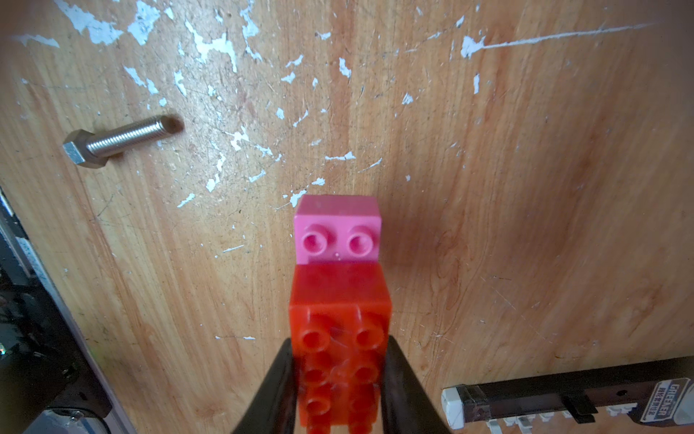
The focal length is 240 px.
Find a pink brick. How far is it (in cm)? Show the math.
Pixel: (336, 222)
Endpoints: (294, 229), (380, 229)
Apparent size = 380 - 294 = 86 px
Actual size ~ 2.9 cm
Distance from the camera = focal length * actual size / apparent size = 240 * 2.9 / 86 = 8.1 cm
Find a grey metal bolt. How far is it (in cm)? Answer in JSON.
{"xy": [88, 148], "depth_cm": 16.2}
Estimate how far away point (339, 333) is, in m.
0.072
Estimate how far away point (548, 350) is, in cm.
25.2
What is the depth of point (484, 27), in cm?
14.3
